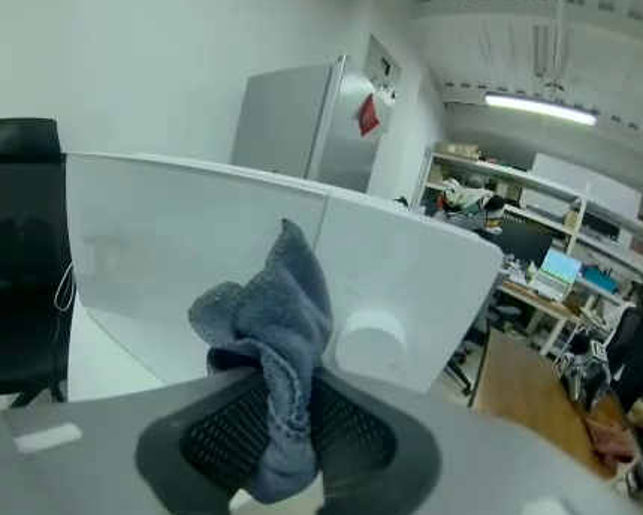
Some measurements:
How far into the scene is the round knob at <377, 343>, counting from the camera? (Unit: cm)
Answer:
About 11.3 centimetres from the camera.
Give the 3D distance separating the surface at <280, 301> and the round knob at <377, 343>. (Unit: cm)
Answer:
That's roughly 5.6 centimetres.
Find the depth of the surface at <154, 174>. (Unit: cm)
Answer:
Around 13.8 centimetres.
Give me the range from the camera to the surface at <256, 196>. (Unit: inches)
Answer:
About 4.8 inches from the camera.
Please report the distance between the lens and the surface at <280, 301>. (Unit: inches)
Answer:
Maybe 3.7 inches.
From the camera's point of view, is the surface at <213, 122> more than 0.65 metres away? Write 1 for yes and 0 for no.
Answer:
1
